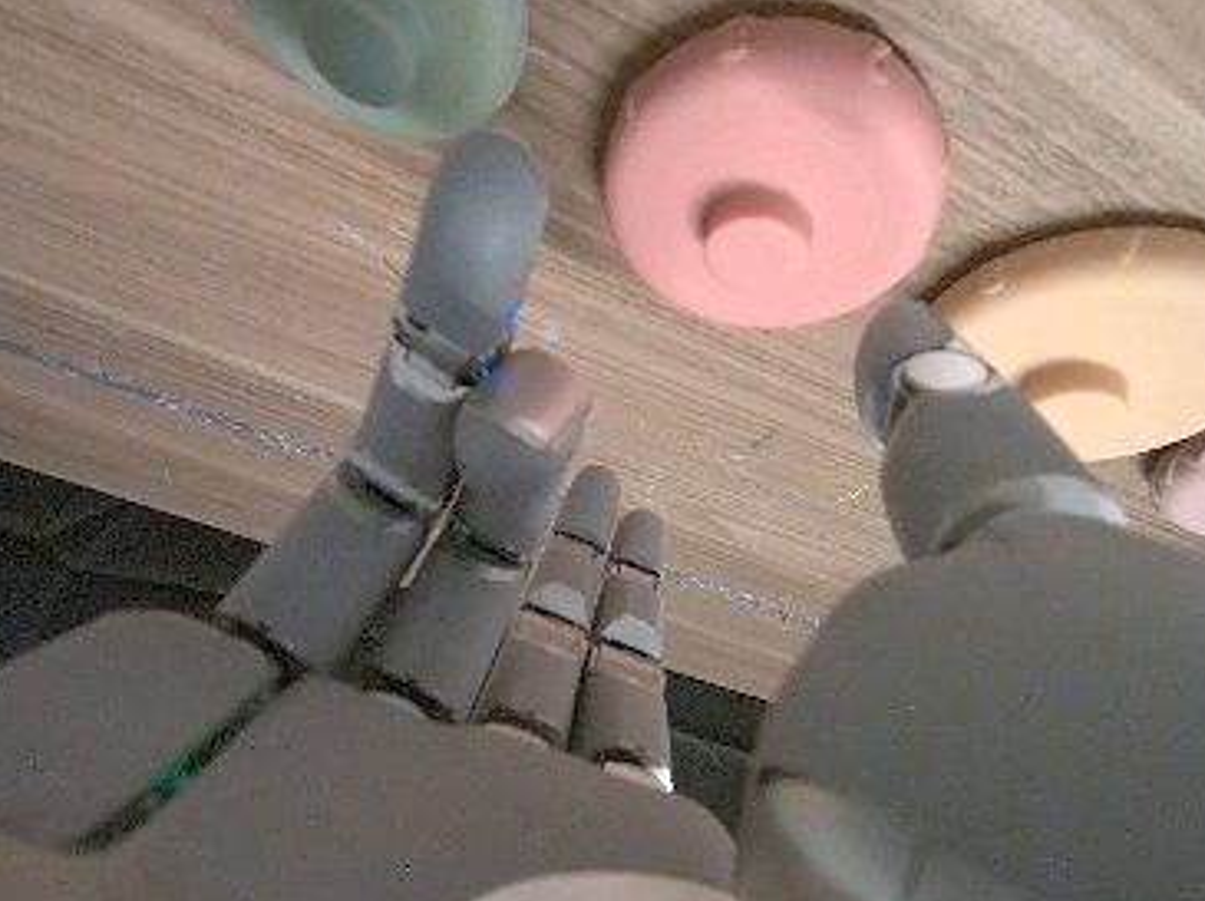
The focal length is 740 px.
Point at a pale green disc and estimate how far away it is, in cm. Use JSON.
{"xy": [381, 18], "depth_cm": 15.0}
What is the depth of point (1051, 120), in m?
0.17
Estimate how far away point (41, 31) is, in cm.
20.4
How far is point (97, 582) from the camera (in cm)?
60.6
